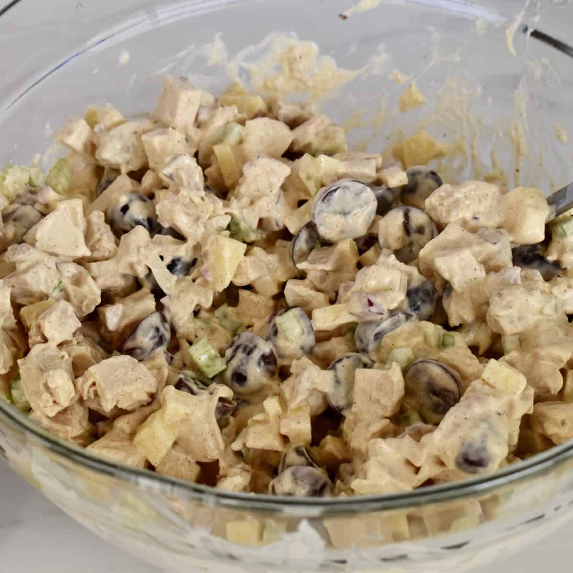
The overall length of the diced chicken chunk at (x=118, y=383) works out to 2.4 centimeters.
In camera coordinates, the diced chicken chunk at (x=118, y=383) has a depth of 40.8 centimeters.
